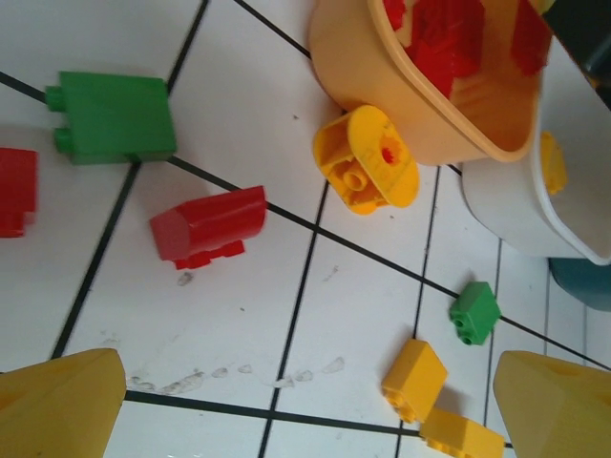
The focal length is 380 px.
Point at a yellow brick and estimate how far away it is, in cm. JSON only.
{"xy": [412, 384], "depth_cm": 22.8}
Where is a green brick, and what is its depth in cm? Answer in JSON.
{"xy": [117, 114], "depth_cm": 14.5}
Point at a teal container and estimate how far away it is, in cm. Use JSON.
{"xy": [586, 281], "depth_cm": 36.3}
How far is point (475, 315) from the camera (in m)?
0.275
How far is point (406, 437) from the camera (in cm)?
24.0
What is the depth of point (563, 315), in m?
0.401
